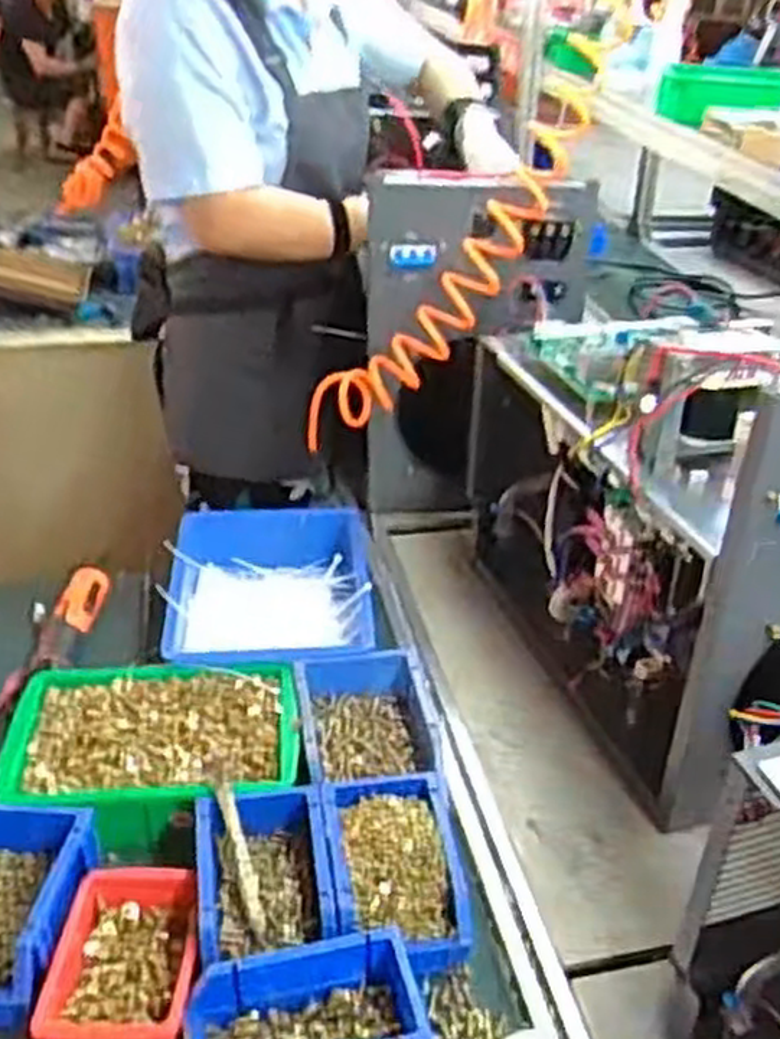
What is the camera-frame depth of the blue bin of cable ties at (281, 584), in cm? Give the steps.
Opposite edges: (164, 594), (372, 594)
Real size across the line of sight ≈ 23.3 cm
Apparent size = 372 − 164 = 208 px
Focal length ≈ 1020 px
Depth = focal length × real size / apparent size = 1020 × 23.3 / 208 = 114.3 cm
